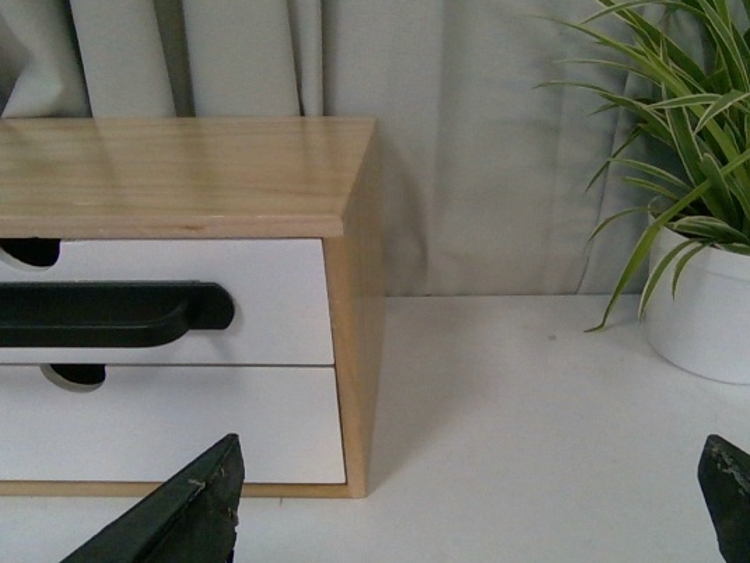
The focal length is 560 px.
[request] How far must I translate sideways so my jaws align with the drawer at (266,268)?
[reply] left 8.8 cm
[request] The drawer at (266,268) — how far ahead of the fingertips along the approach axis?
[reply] 19.8 cm
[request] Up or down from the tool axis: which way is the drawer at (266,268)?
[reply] down
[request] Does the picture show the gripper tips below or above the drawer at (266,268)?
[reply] below
